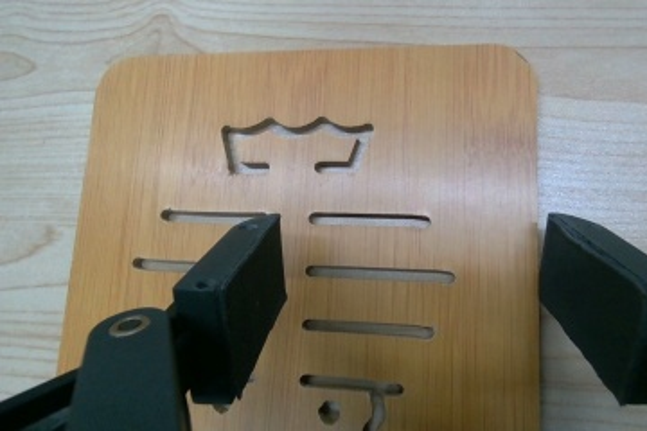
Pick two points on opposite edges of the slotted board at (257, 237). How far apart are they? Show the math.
Physical size: about 14.3 cm
Endpoints: (78, 237), (536, 237)
Size in pixels = 536 - 78 = 458 px
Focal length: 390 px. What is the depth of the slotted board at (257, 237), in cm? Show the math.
Distance = focal length * physical size / size in pixels = 390 * 14.3 / 458 = 12.2 cm
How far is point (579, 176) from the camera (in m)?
0.109
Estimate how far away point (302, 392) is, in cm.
11.0
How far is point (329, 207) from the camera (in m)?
0.116
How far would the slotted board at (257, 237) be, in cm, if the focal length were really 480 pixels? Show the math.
Distance = focal length * physical size / size in pixels = 480 * 14.3 / 458 = 15.0 cm
